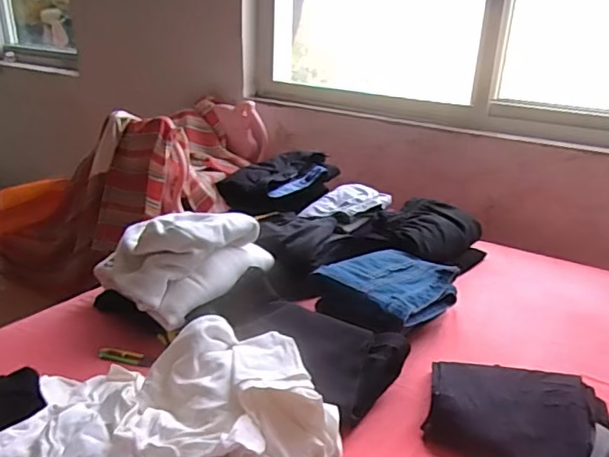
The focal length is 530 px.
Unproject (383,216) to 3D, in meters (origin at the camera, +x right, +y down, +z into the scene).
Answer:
(0.195, -0.030, 1.300)

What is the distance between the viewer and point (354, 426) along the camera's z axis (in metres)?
0.79

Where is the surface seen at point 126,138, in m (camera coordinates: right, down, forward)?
(-0.557, -0.280, 1.654)

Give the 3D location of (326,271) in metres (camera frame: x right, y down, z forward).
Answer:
(0.043, 0.083, 1.030)

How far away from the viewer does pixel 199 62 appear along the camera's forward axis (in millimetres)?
2126

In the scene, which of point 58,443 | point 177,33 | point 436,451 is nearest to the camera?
point 58,443

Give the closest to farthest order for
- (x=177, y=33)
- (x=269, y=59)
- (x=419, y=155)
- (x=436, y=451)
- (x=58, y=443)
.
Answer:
(x=58, y=443) < (x=436, y=451) < (x=419, y=155) < (x=269, y=59) < (x=177, y=33)

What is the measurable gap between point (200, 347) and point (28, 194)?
1.48 m

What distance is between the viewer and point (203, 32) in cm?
207.8

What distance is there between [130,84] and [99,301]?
1.48 metres

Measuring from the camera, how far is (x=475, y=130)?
1.61m

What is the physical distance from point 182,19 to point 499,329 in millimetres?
1704

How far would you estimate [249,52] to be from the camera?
6.292 feet

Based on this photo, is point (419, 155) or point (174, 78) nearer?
point (419, 155)

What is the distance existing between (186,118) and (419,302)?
1.33 m

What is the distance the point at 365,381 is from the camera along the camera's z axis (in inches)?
32.14

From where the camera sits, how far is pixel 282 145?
1.93 meters

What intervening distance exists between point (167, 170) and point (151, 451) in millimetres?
1047

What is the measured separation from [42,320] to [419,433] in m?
0.74

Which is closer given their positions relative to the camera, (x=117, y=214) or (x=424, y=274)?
(x=424, y=274)

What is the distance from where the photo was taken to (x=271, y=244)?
1.13 meters

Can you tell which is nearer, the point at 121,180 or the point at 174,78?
the point at 121,180

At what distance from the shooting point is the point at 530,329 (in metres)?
1.06
